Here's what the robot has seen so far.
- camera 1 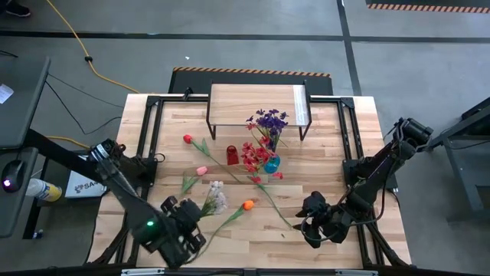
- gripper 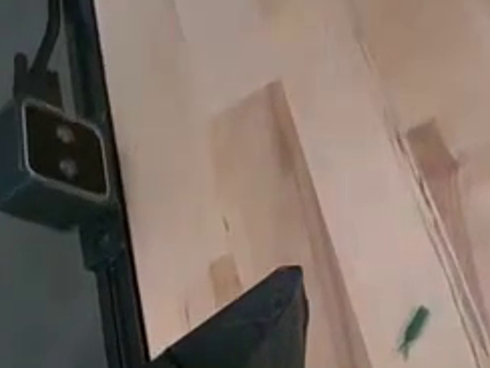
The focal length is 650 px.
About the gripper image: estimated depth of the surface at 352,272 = 25.4 cm.
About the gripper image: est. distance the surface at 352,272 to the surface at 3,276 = 154.1 cm.
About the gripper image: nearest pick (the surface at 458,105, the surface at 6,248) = The surface at 458,105.
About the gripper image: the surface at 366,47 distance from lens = 28.4 cm.
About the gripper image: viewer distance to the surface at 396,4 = 28.2 cm.
